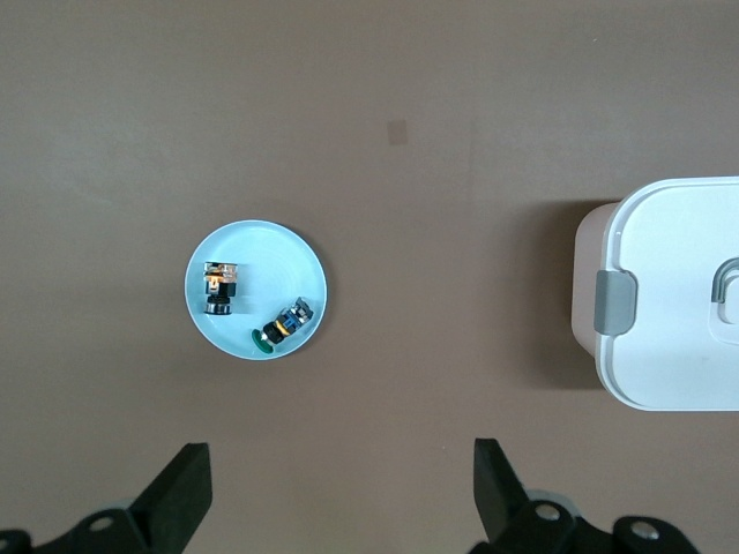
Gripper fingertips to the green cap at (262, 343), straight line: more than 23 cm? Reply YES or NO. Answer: YES
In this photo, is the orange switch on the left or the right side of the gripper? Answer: left
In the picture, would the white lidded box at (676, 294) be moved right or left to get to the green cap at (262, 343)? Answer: left
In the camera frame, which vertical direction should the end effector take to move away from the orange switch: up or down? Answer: down
